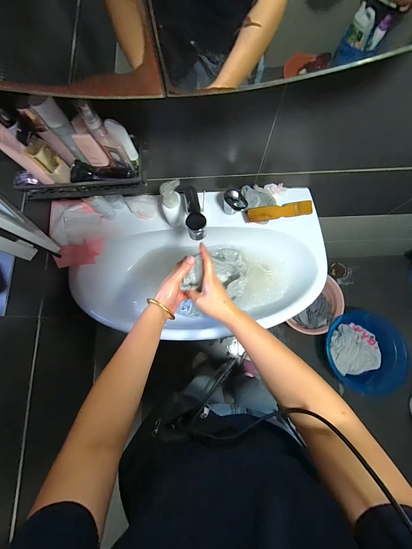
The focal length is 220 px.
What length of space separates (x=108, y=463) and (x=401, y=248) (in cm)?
170.8

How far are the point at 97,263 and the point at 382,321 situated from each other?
1517 millimetres

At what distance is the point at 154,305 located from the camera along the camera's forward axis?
409 mm

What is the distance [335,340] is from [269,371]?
1.141 m

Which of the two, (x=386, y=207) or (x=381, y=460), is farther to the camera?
(x=386, y=207)

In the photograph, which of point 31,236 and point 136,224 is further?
point 136,224

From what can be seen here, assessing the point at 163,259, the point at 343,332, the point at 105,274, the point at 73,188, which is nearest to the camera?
the point at 73,188

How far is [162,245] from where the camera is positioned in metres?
0.743

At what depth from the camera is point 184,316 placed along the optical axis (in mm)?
725

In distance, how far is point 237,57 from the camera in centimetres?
49.6

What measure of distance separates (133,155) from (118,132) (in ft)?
0.177

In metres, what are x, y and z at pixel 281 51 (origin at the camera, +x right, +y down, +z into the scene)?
(0.566, -1.673, 1.628)

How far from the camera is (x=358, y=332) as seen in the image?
1310 mm

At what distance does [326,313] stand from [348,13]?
2.103m

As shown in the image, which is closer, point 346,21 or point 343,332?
point 343,332

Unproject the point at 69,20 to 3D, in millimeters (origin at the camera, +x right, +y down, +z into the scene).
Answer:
(-455, -848, 724)

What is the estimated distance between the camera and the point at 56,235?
593 millimetres

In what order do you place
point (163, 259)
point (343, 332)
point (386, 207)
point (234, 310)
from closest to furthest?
point (234, 310), point (163, 259), point (386, 207), point (343, 332)

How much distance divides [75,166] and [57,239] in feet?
0.736

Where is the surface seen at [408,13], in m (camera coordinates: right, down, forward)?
(1.311, -1.693, 1.405)

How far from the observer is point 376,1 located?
4.707ft

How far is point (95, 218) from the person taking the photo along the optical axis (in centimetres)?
60.7

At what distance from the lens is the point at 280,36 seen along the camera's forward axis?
61.04 inches
